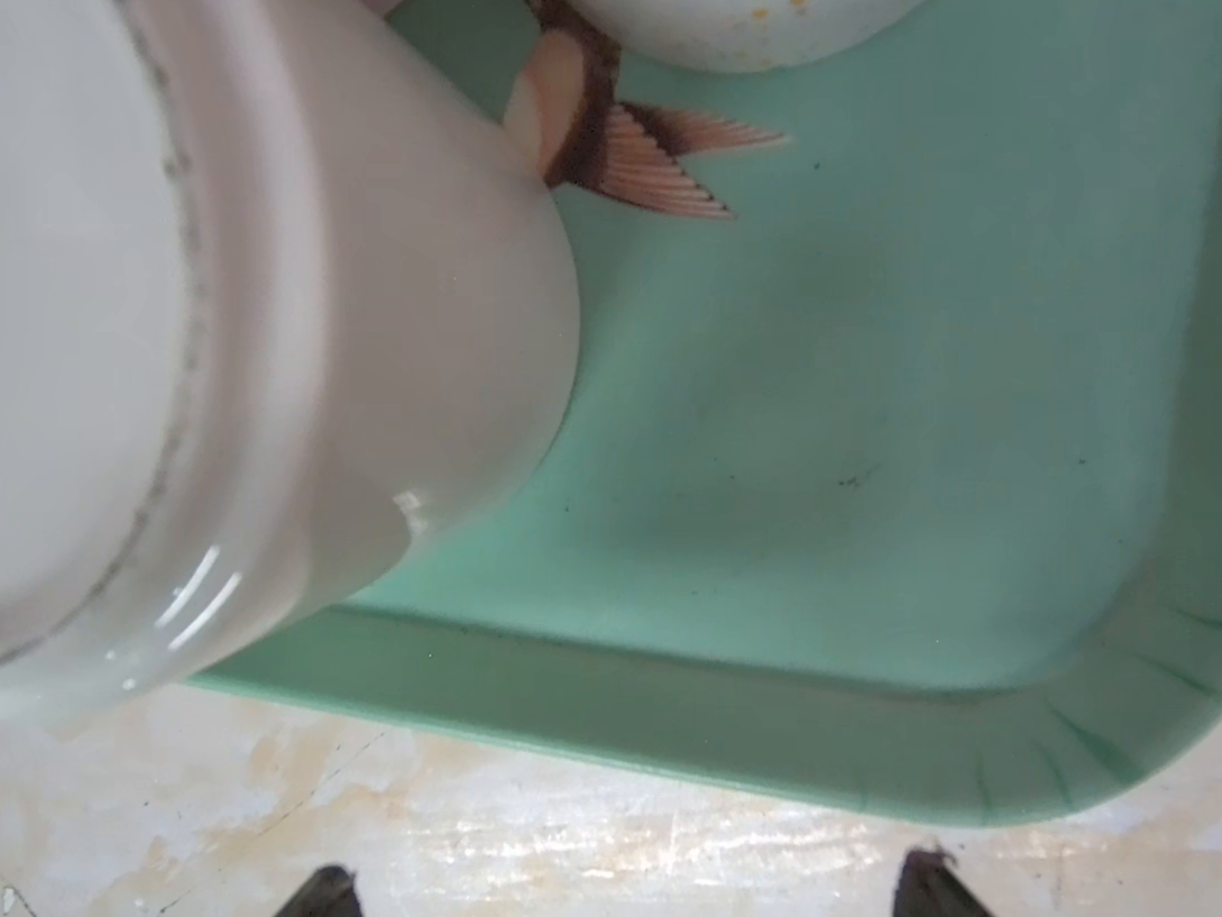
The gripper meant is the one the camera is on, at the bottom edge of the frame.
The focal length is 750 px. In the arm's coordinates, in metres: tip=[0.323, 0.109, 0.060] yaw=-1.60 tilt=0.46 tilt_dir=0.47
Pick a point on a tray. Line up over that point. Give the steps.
Tray: at (974, 482)
Where the gripper would land: (674, 785)
Gap right in the picture ≈ 0.049 m
Gap up in the picture ≈ 0.048 m
Picture right, in the arm's axes = (cos(yaw), sin(yaw)) = (cos(-1.60), sin(-1.60)) = (-0.029, -1.000)
Picture up, in the arm's axes = (-sin(yaw), cos(yaw)) = (1.000, -0.029)
Move = gap right * picture right + gap up * picture up = 0.049 * (-0.029, -1.000) + 0.048 * (1.000, -0.029) = (0.047, -0.050) m
Target = tip + move = (0.323, 0.109) + (0.047, -0.050) = (0.370, 0.059) m
Distance to move = sqrt(0.047^2 + (-0.050)^2) = 0.069 m
Already lined up (within 0.02 m)? 0.069 >= 0.02, so no
